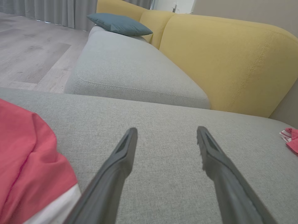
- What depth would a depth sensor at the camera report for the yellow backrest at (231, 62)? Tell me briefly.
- The estimated depth of the yellow backrest at (231, 62) from the camera is 0.61 metres.
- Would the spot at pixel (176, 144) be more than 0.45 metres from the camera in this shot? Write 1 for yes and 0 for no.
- 0
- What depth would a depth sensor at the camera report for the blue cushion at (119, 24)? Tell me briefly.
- The estimated depth of the blue cushion at (119, 24) from the camera is 1.43 metres.
